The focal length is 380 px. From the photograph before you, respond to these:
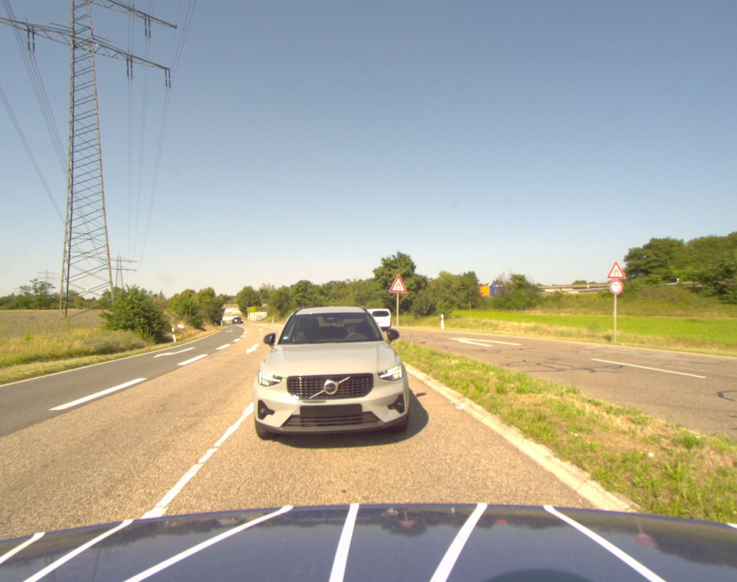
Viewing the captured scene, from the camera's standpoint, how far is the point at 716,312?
39.8 meters

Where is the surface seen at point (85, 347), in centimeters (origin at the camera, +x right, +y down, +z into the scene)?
(-1322, 263, 1696)

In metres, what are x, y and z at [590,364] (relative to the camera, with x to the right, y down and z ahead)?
(6.14, 2.06, 10.58)

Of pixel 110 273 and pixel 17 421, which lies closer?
pixel 17 421

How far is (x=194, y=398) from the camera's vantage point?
7545 mm

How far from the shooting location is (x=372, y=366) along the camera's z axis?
4391mm

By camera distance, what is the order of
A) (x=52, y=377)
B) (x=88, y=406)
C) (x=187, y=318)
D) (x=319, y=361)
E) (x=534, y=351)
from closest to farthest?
(x=319, y=361), (x=88, y=406), (x=52, y=377), (x=534, y=351), (x=187, y=318)

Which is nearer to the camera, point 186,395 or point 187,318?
point 186,395

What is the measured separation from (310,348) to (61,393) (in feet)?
22.2

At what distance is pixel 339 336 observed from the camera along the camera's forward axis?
23.4 ft

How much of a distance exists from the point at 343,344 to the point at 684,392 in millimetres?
6258

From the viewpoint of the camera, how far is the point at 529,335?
2227 cm

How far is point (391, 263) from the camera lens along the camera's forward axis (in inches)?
1861

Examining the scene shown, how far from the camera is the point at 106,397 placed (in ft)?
25.5

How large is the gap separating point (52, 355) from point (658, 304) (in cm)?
5920

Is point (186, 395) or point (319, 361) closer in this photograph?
point (319, 361)

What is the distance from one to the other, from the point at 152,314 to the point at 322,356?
25945mm

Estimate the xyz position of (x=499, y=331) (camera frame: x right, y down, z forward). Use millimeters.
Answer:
(9079, 2861, 26516)

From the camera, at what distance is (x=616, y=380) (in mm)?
8179

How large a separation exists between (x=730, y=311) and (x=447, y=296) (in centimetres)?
3022

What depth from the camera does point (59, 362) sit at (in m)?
14.3

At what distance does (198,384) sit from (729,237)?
99010 millimetres

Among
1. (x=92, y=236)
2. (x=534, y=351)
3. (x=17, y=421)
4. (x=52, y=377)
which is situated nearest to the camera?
(x=17, y=421)
